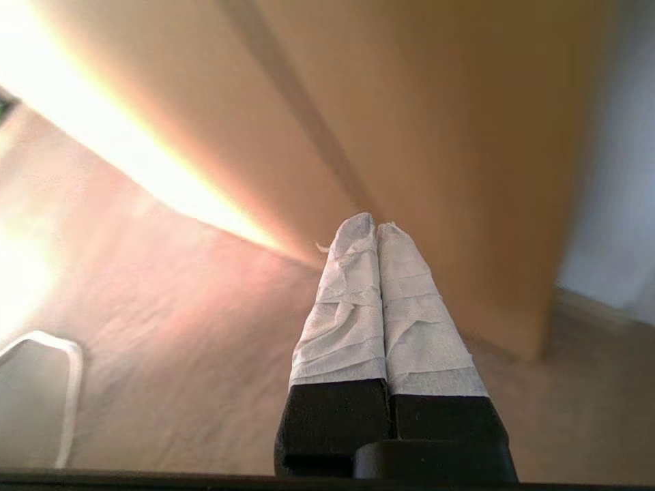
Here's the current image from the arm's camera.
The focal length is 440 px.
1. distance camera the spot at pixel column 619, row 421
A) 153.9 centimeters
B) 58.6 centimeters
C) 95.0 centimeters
B)
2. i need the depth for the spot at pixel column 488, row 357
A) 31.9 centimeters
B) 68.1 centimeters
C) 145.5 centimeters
B)
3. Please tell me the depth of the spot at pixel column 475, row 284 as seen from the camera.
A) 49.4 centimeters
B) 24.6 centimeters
A)
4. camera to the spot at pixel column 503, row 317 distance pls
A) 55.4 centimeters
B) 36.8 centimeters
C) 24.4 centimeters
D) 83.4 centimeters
A)
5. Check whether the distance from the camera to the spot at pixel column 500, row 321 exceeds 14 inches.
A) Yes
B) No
A)
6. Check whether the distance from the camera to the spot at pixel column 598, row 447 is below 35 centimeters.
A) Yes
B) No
B)
